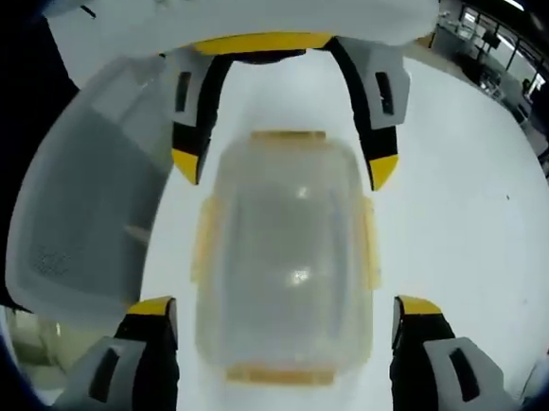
(1) If you measured straight from the point at (343, 174) to the point at (386, 288) with a ruler, what would you get (metres)? Number only.
Solution: 0.135
(2) If you measured straight from the point at (319, 320) to the point at (192, 208) with a ruler, what would you get (metres)? Number only.
Solution: 0.178
(3) If you measured straight from the point at (227, 128) to the point at (331, 370) with a ruler, what would you get (metres)? Number only.
Solution: 0.318
(4) Which one is closer up, the point at (192, 208) or the point at (319, 320)?
Solution: point at (319, 320)
(5) Which one is more in the foreground, the point at (227, 128) or the point at (343, 174)?
Solution: point at (343, 174)
(6) Which one is closer up, the point at (386, 288) or the point at (331, 370)?
Solution: point at (331, 370)
(7) Need depth of the point at (286, 160) from the camera. [metres] Number only.
Solution: 0.234
